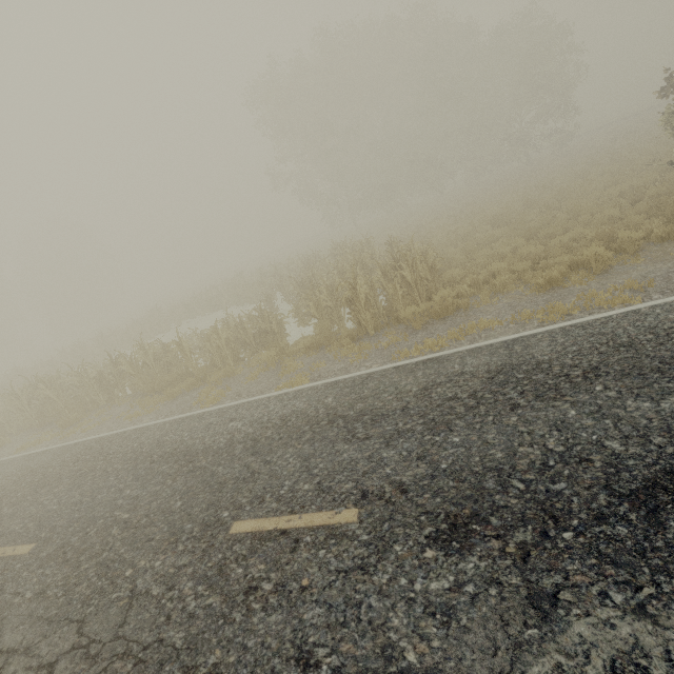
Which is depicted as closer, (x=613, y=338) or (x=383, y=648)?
(x=383, y=648)

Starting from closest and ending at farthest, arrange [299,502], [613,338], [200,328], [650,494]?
1. [650,494]
2. [299,502]
3. [613,338]
4. [200,328]

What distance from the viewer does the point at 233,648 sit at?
3.09m

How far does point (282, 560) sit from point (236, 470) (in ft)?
7.04

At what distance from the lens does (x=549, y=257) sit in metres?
9.41

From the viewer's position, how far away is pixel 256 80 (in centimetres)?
3173

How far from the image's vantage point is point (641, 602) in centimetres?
237

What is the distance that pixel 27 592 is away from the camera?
475 centimetres

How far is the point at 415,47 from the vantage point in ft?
96.3

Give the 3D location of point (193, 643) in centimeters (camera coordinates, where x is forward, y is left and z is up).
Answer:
(326, 139, -297)

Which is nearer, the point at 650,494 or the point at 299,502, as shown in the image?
the point at 650,494

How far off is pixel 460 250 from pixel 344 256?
202 inches

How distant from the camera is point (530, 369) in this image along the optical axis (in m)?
5.19

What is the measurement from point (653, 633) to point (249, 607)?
328cm

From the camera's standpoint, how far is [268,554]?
385 cm

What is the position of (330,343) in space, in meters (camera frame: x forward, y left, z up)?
(9.95, 0.20, -0.20)

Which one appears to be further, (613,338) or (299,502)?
(613,338)

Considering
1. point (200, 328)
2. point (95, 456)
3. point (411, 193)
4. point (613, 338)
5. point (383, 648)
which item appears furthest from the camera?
point (411, 193)

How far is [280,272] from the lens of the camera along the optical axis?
2209 cm
